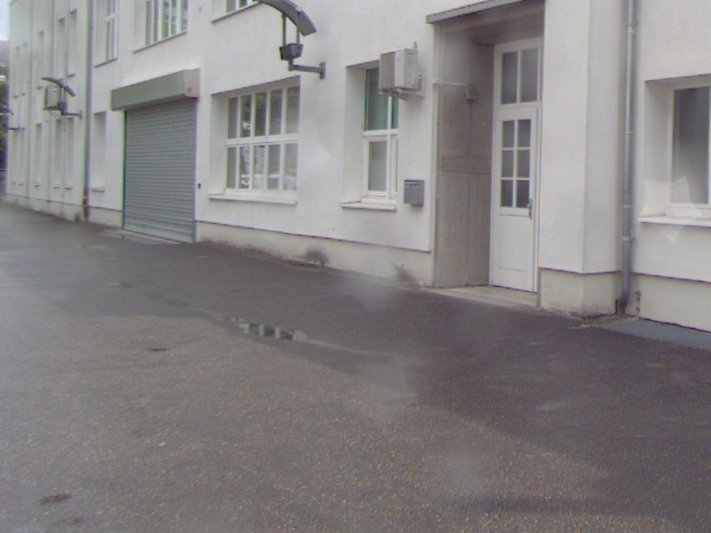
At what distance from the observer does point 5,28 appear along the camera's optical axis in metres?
44.0

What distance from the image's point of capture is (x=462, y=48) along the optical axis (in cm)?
1186

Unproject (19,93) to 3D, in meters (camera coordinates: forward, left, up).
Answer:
(40.97, 13.76, 7.16)

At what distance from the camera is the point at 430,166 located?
39.3ft

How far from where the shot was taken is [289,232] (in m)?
16.3

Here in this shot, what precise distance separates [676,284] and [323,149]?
24.5 ft

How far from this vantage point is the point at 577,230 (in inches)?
363

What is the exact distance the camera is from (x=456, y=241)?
39.7ft

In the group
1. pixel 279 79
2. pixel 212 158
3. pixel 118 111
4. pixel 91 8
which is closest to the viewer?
pixel 279 79

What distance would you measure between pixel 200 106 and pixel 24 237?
4262mm

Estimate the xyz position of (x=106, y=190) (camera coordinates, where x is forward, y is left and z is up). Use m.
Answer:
(27.99, 7.00, 2.21)

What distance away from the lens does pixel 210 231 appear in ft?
65.6

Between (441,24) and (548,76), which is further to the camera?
(441,24)

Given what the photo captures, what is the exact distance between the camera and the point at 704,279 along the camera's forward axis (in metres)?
8.42

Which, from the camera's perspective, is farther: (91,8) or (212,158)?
(91,8)

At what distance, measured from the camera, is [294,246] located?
52.7 feet

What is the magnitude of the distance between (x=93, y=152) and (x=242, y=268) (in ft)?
58.4

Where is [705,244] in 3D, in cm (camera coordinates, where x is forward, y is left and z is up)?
(835, -344, 17)

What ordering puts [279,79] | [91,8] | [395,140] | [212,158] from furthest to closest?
[91,8] → [212,158] → [279,79] → [395,140]

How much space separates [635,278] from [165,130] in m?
15.9

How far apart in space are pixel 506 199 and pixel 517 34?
2.14m

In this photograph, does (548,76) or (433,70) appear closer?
(548,76)

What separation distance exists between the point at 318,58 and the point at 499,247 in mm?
4921
